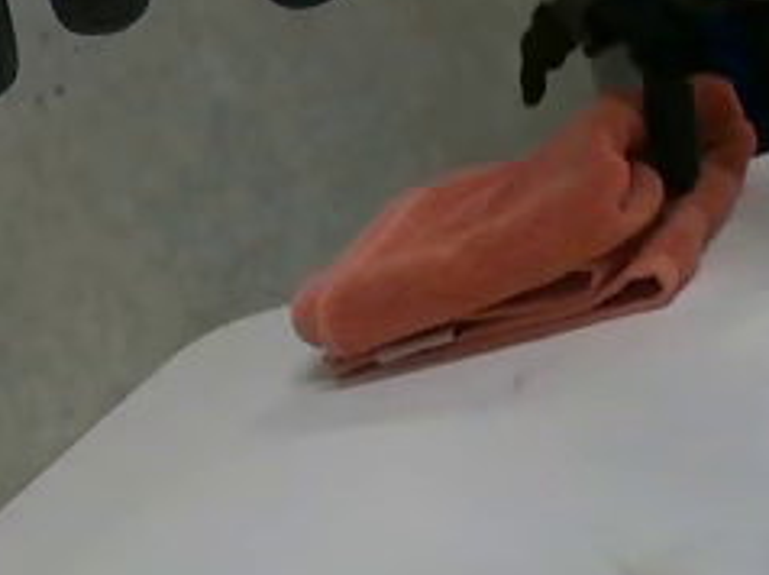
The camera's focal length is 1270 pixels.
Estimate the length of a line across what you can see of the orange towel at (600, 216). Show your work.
Actual size ≈ 25.1 cm
Edge pixels: (322, 351), (753, 143)
Apparent size = sqrt((753 - 322)^2 + (351 - 143)^2) = 479 px
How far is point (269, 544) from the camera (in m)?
0.562
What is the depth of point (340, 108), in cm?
120.6
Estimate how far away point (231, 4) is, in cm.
109.4
